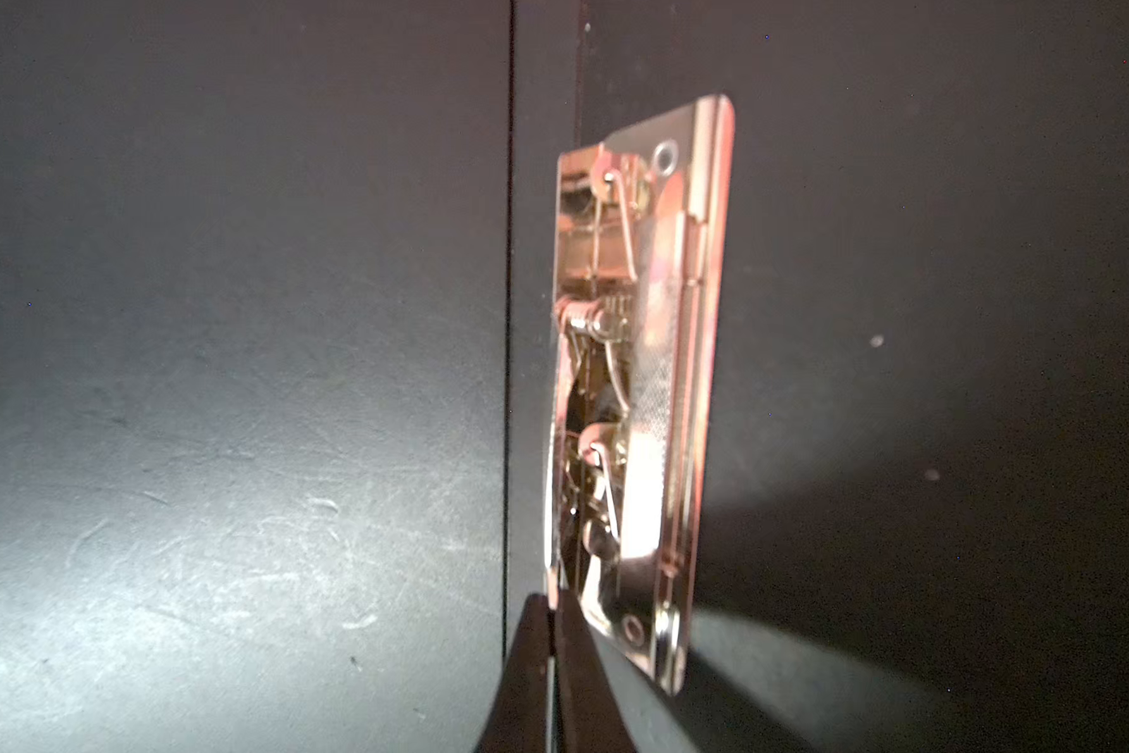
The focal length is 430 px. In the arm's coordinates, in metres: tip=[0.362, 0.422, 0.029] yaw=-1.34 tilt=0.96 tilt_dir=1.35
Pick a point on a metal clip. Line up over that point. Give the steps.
Metal clip: at (653, 388)
Spot straight below the gripper: (611, 580)
Gap right in the picture ≈ 0.012 m
Gap up in the picture ≈ 0.047 m
Picture right, in the arm's axes = (cos(yaw), sin(yaw)) = (cos(-1.34), sin(-1.34)) = (0.229, -0.973)
Picture up, in the arm's axes = (-sin(yaw), cos(yaw)) = (0.973, 0.229)
Move = gap right * picture right + gap up * picture up = 0.012 * (0.229, -0.973) + 0.047 * (0.973, 0.229) = (0.048, -0.001) m
Goal = tip + move = (0.362, 0.422) + (0.048, -0.001) = (0.410, 0.421) m
Distance to move = sqrt(0.048^2 + (-0.001)^2) = 0.048 m
Lined up to begin with (within 0.02 m)? 0.048 >= 0.02, so no
